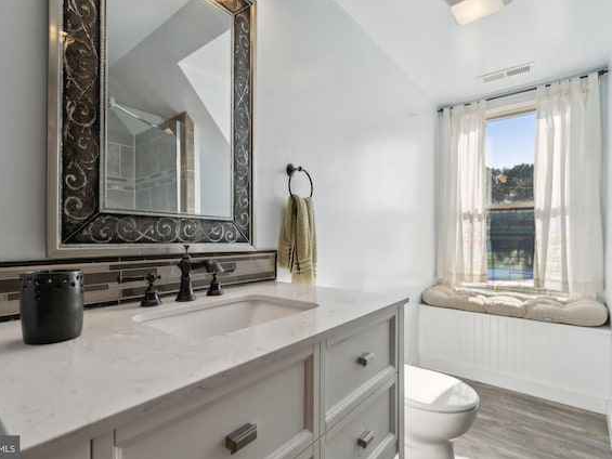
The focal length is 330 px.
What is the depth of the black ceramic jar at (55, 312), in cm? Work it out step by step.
Edges: (51, 269), (51, 344)
Real size ≈ 13.7 cm
Size in the image = 344 - 269 = 75 px
Distance from the camera = focal length × real size / size in the image = 330 × 13.7 / 75 = 60.3 cm
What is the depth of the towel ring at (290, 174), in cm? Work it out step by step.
Edges: (290, 163), (290, 195)
Real size ≈ 15.3 cm
Size in the image = 195 - 163 = 32 px
Distance from the camera = focal length × real size / size in the image = 330 × 15.3 / 32 = 157.8 cm
